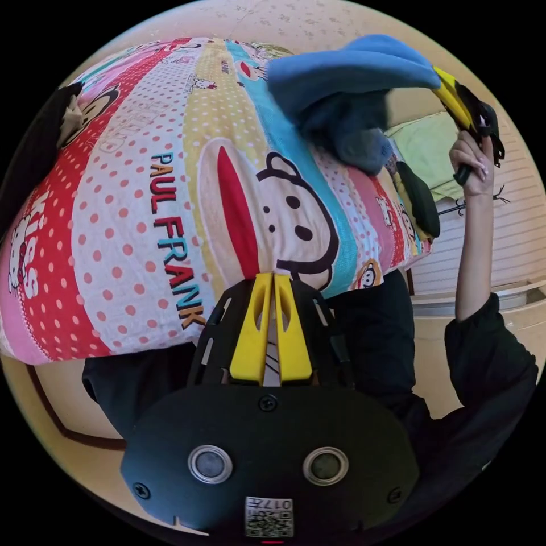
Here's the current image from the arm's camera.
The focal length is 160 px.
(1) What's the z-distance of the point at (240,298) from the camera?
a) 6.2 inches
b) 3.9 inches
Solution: b)
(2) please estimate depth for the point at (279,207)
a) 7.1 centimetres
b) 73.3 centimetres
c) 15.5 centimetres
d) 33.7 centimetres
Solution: c)
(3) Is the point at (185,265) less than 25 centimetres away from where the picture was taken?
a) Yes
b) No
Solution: a)
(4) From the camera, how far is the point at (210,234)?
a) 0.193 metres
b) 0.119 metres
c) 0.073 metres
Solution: b)
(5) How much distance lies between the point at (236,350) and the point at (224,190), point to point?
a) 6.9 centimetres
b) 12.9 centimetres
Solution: b)
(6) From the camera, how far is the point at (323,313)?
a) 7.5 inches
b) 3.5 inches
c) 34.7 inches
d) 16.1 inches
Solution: b)
